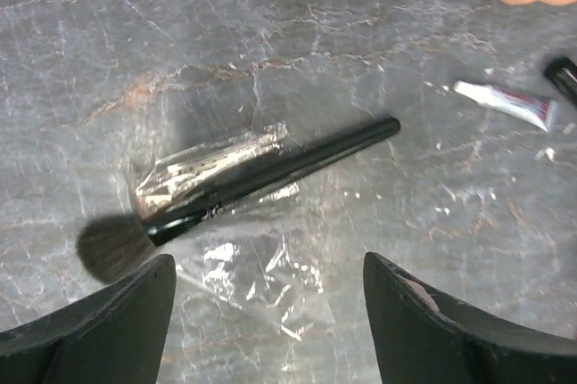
Input: Is nudging the dark red tube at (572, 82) to the right in the camera frame the way to close the gap between it and the gripper?
Output: No.
Input: Would the dark red tube be cut away before the middle if you cropped the photo bit by bit from its right side?
Output: Yes.
